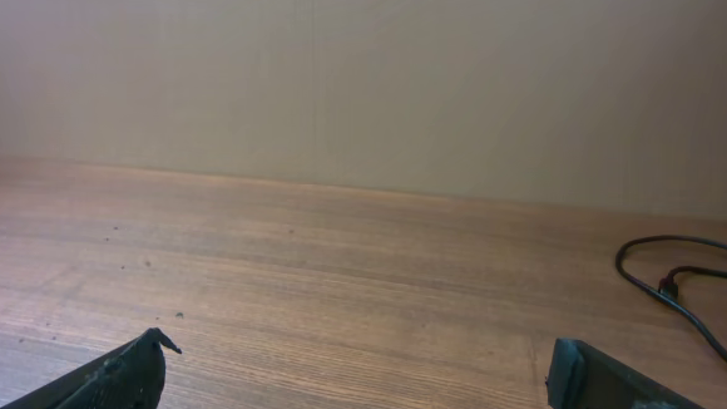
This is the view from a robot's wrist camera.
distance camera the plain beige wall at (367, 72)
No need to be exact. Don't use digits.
twenty-three inches
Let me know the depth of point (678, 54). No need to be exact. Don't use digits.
nineteen inches
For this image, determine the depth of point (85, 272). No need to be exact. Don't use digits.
seventeen inches
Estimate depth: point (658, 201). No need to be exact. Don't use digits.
twenty-two inches
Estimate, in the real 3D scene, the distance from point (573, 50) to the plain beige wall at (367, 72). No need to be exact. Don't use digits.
eleven inches
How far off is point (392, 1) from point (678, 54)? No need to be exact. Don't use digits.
fourteen inches
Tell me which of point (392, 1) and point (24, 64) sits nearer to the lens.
point (392, 1)
